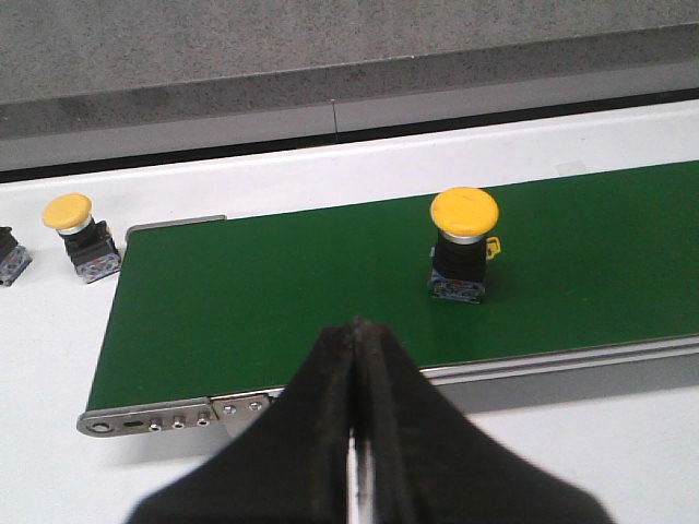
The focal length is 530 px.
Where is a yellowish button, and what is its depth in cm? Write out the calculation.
Position in the image: (464, 212)
Endpoints: (430, 211), (498, 211)
Size in pixels = 498 − 430 = 68 px
Real size ≈ 3.9 cm
Distance from the camera = focal length × real size ÷ size in pixels = 530 × 3.9 ÷ 68 = 30.4 cm
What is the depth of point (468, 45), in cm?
51.6
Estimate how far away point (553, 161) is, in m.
0.536
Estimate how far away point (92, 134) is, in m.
0.553
